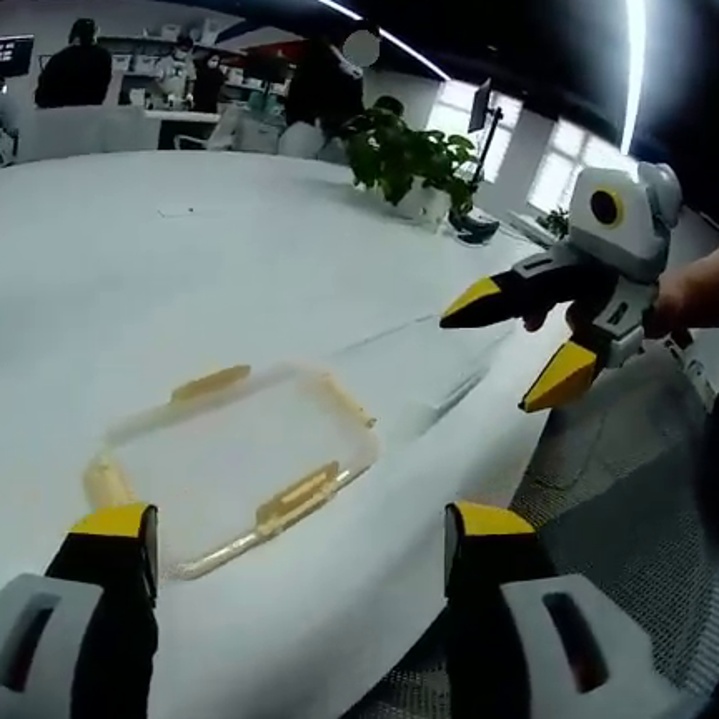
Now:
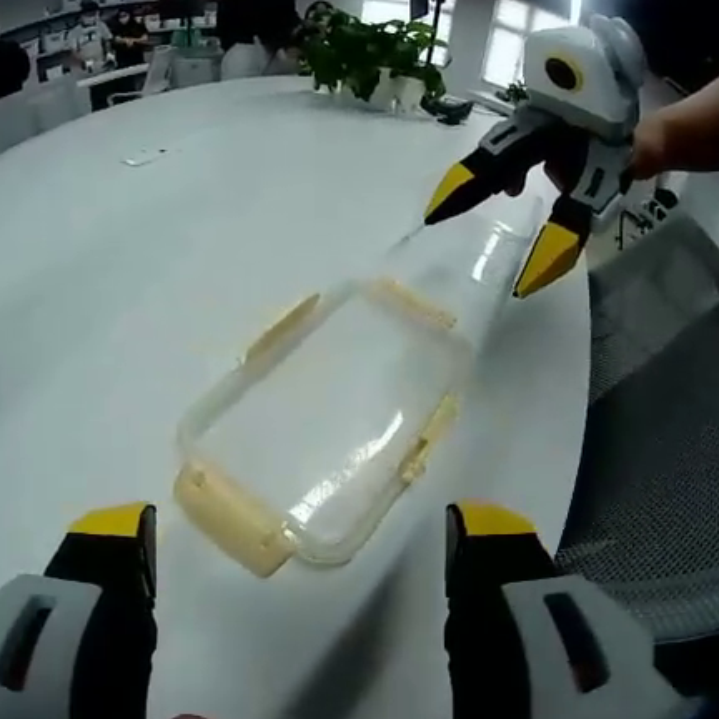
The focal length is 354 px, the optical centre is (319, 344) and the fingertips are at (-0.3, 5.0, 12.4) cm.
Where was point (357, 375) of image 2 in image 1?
[262, 442]
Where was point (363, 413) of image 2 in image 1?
[253, 473]
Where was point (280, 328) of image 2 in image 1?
[206, 384]
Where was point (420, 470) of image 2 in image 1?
[280, 530]
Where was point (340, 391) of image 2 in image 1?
[242, 450]
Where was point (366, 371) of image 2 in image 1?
[271, 442]
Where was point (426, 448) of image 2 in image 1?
[288, 516]
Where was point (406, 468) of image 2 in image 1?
[267, 524]
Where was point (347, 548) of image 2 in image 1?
[197, 569]
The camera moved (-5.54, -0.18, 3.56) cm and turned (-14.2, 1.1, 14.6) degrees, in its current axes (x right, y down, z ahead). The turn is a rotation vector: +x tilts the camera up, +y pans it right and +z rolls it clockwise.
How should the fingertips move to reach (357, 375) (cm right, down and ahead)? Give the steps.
Match in image 1: (262, 442)
Lens distortion: small
Corrected for the turn = (262, 442) rotated by (14.2, -1.1, -14.6) degrees = (272, 364)
Disparity in x = 272 - 357 = -85 px
Pixels from centre = 272 - 319 = -47 px
Depth = (focal length · move right - pixels from centre · move ahead) / disparity = (354 · (-5.54) - (-47) · 3.56) / (-85) = (-1961.16 - (-167.32)) / (-85) = -1793.84 / (-85) = 21.1 cm
Right of the camera = (x - centre x) · depth / focal length = (357 - 319) · 21.1 / 354 = 2.3 cm
Down from the camera = (y - centre y) · depth / focal length = (375 - 344) · 21.1 / 354 = 1.8 cm
From the fingertips = (right, down, depth) - fingertips = (2.3, 1.8, 21.1) - (-0.3, 5.0, 12.4) = (2.6, -3.2, 8.7) cm
Between the fingers? no
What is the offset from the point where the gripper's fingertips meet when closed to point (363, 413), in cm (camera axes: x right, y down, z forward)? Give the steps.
Match in image 1: (253, 473)
Lens distortion: small
Corrected for the turn = (253, 473) rotated by (14.2, -1.1, -14.6) degrees = (272, 393)
Disparity in x = 272 - 363 = -91 px
Pixels from centre = 272 - 319 = -47 px
Depth = (focal length · move right - pixels from centre · move ahead) / disparity = (354 · (-5.54) - (-47) · 3.56) / (-91) = (-1961.16 - (-167.32)) / (-91) = -1793.84 / (-91) = 19.7 cm
Right of the camera = (x - centre x) · depth / focal length = (363 - 319) · 19.7 / 354 = 2.4 cm
Down from the camera = (y - centre y) · depth / focal length = (413 - 344) · 19.7 / 354 = 3.8 cm
From the fingertips = (right, down, depth) - fingertips = (2.4, 3.8, 19.7) - (-0.3, 5.0, 12.4) = (2.7, -1.2, 7.3) cm
Between the fingers? no
